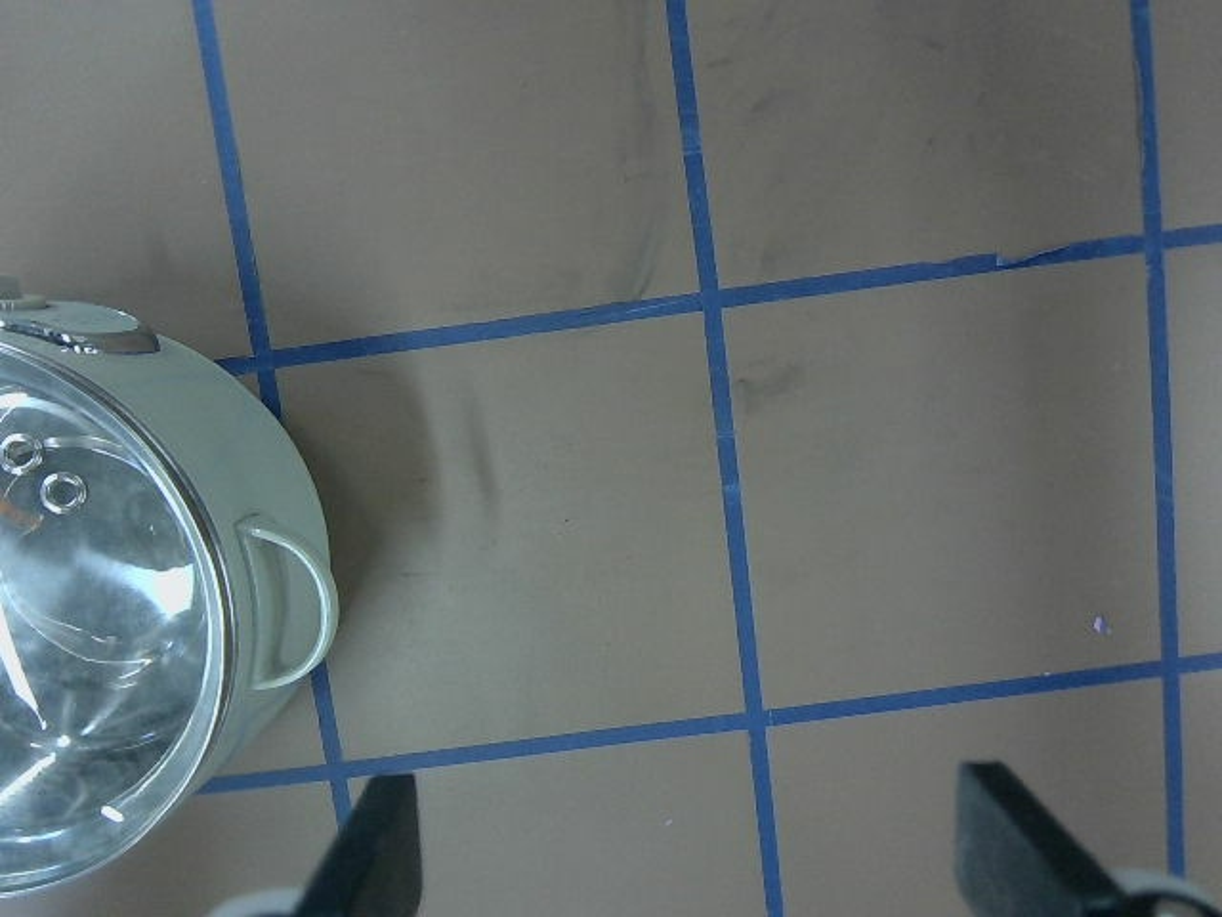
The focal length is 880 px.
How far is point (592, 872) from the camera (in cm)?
51.8
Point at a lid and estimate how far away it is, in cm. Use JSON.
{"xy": [111, 591], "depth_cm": 44.3}
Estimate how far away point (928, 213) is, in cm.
46.4
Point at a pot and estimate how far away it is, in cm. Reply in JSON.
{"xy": [167, 587], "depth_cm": 44.7}
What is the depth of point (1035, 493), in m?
0.486
